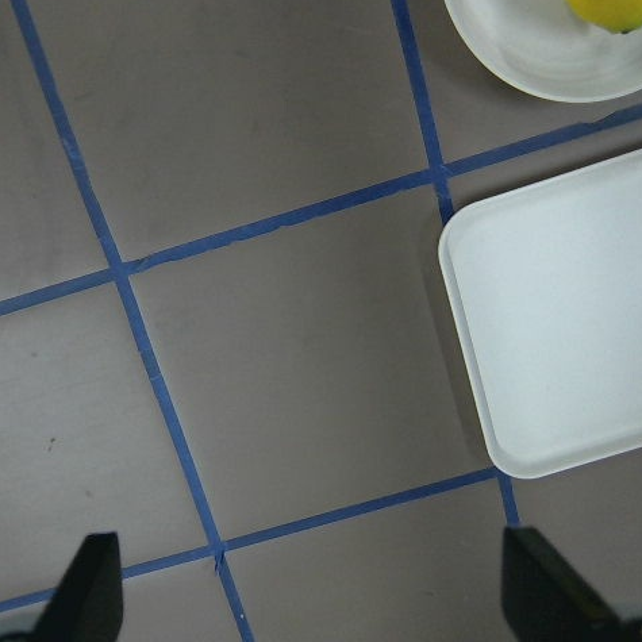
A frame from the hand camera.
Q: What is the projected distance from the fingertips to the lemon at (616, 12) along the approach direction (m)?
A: Approximately 0.238 metres
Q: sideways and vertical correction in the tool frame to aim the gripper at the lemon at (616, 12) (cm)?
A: Right 19.9 centimetres / up 21.5 centimetres
